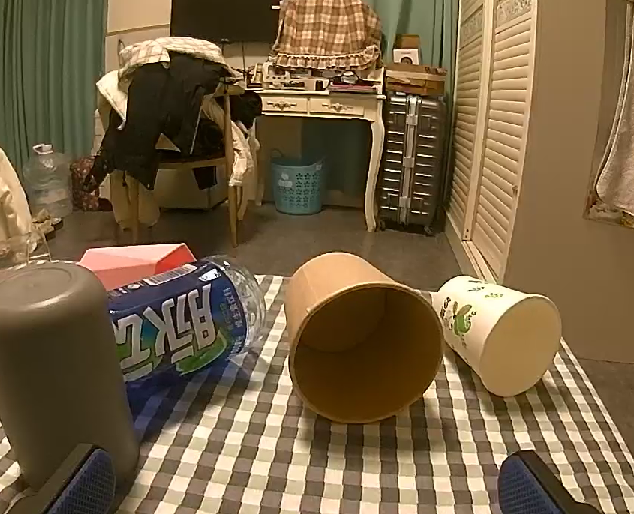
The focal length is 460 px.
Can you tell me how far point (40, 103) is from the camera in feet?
9.746

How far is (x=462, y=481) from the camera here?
8.31 inches

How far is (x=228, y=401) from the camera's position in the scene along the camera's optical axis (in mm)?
266

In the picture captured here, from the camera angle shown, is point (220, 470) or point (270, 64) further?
point (270, 64)

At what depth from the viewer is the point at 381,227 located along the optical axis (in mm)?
2434

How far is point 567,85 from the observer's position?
102.5cm

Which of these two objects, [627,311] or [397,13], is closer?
[627,311]

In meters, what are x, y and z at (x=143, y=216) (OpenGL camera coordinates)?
(-0.781, 0.199, -1.996)

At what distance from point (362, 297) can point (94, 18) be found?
3.377 m

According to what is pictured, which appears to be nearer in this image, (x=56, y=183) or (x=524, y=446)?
(x=524, y=446)

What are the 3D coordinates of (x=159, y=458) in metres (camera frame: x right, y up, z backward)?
(-0.083, -0.103, -0.214)

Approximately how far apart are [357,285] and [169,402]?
0.134 meters

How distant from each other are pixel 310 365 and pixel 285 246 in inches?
72.67

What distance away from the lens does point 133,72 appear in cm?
155.0

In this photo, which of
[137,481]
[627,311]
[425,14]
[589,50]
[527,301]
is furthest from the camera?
[425,14]

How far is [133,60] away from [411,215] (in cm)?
152.0

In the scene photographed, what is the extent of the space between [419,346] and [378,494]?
0.095 metres

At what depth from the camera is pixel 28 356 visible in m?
0.155

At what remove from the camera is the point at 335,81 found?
7.447ft

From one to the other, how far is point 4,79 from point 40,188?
1419 millimetres

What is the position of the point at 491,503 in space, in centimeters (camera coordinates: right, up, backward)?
(8.8, -12.0, -19.5)

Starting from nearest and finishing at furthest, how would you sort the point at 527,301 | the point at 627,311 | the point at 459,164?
the point at 527,301
the point at 627,311
the point at 459,164

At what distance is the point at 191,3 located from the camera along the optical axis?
8.223 ft
